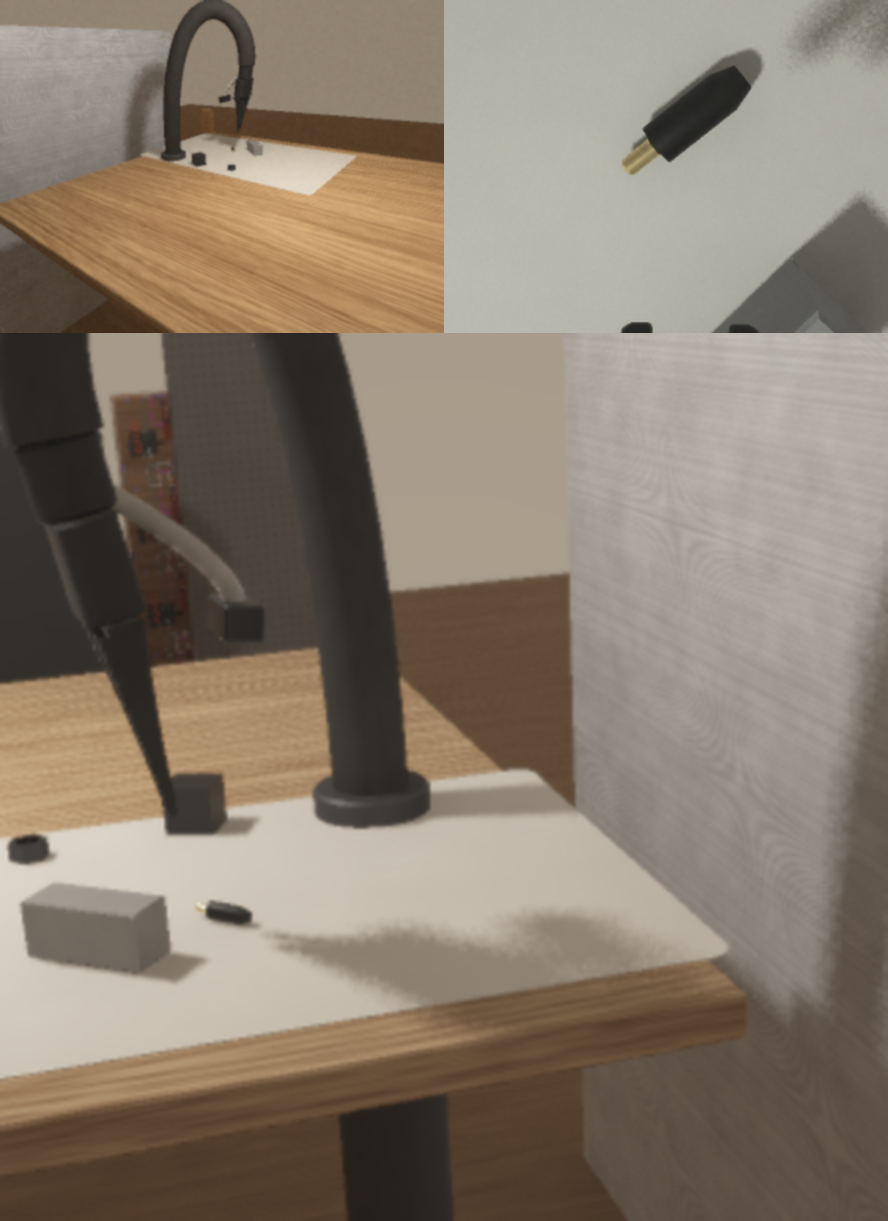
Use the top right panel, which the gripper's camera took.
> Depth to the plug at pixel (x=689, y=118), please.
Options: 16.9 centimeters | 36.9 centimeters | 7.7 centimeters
16.9 centimeters
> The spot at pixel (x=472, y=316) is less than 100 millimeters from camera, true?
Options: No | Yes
No
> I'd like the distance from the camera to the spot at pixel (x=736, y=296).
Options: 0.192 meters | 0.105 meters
0.192 meters
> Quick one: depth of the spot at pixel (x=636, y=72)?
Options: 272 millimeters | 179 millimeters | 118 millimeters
179 millimeters
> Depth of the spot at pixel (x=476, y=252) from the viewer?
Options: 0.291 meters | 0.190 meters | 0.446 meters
0.190 meters
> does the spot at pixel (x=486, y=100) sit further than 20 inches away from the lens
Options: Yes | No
No
